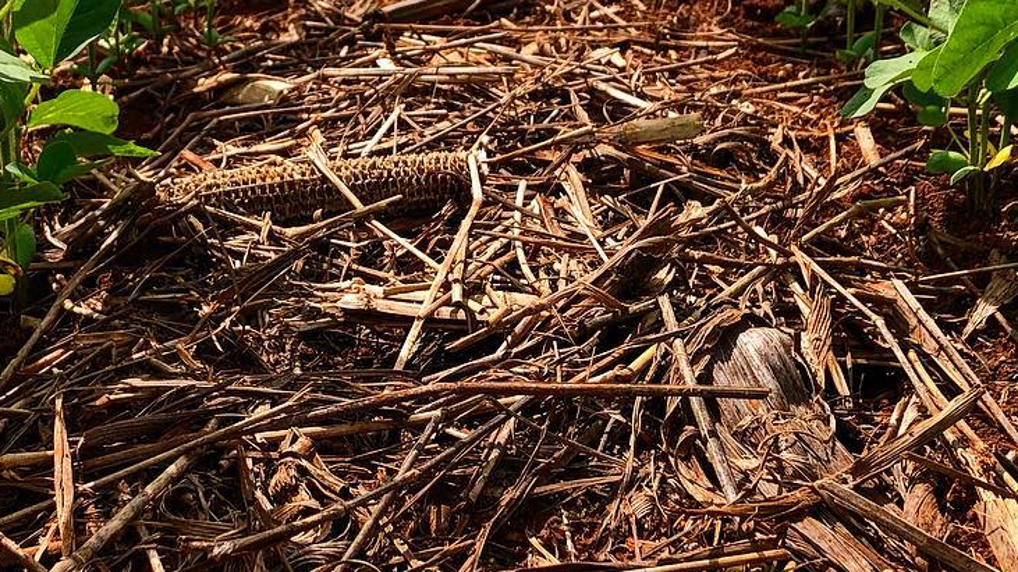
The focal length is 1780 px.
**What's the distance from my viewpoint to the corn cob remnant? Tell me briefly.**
About 0.891 metres.

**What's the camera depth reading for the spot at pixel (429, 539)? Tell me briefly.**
Maybe 0.685 metres.

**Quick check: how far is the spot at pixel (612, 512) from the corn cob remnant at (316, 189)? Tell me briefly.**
Close to 0.271 metres.

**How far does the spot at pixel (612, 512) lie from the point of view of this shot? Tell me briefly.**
0.703 metres, roughly.

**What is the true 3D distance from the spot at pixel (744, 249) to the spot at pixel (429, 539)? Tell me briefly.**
0.239 metres

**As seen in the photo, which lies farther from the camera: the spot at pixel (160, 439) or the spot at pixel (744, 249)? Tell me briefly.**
Farther: the spot at pixel (744, 249)

